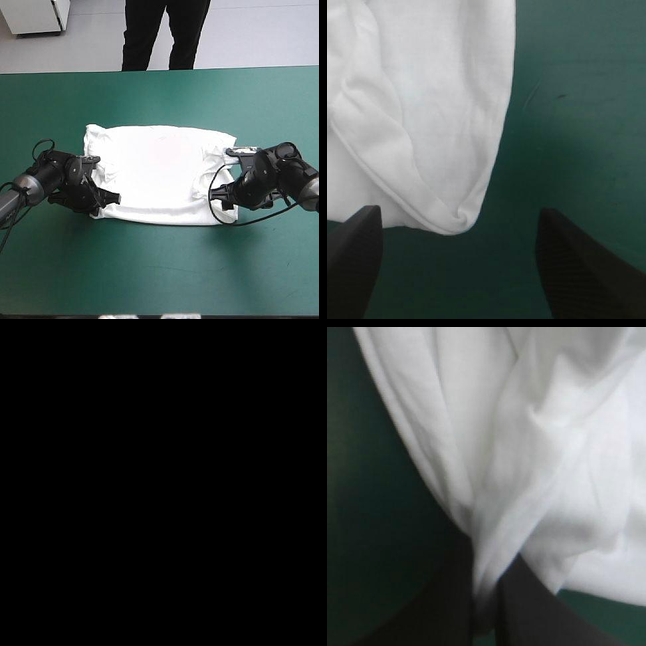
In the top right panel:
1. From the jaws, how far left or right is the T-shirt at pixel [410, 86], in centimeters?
2.2 centimeters left
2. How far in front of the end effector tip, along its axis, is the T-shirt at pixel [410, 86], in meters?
0.046 meters
